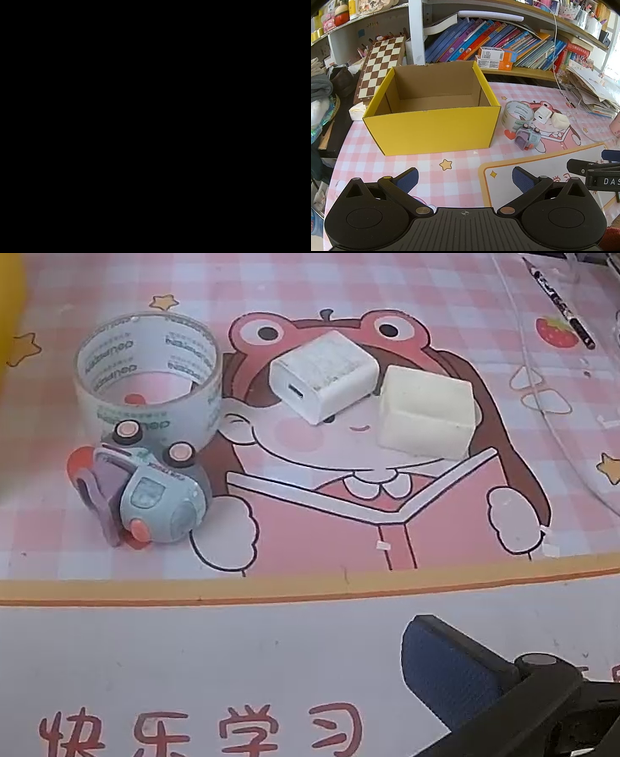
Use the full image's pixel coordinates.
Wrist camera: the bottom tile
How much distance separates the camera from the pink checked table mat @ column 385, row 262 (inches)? 19.3 in
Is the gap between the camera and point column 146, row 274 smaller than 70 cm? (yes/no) yes
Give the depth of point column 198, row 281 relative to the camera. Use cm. 44.4 cm
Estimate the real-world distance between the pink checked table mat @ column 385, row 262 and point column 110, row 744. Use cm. 41.5 cm
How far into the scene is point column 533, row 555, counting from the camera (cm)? 33.2 cm
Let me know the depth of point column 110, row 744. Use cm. 24.2 cm
